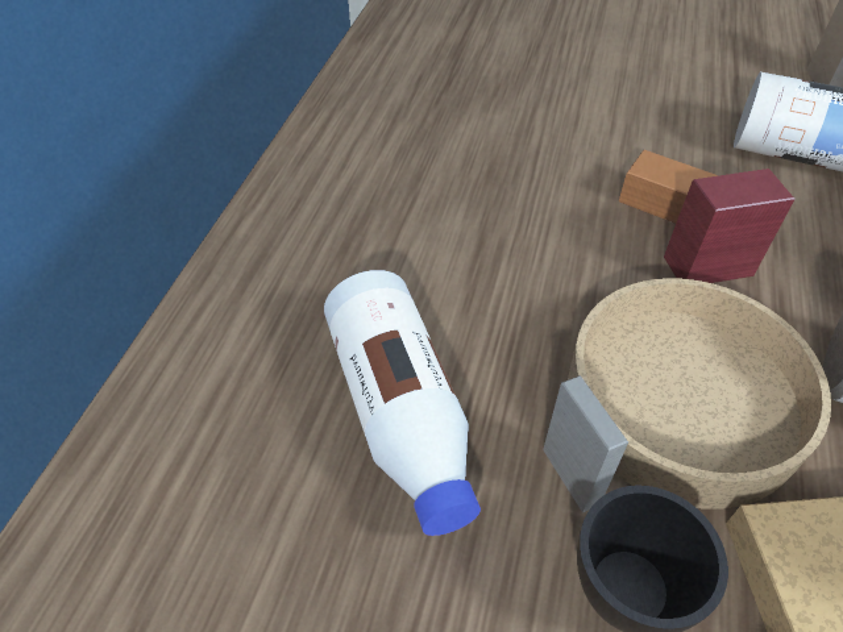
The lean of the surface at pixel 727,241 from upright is 0°.
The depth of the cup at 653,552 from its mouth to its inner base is 0.044 m.
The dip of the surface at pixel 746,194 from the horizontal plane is 0°.
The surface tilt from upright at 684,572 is 18°.
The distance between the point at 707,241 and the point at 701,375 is 0.086 m.
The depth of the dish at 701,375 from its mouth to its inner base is 0.026 m.
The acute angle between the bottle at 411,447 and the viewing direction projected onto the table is 19°.
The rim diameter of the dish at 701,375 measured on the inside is 0.128 m.
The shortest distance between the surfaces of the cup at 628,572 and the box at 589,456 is 0.011 m.
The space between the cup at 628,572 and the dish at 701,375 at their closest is 0.023 m.
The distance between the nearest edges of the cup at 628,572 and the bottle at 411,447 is 0.048 m.
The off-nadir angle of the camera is 40°.
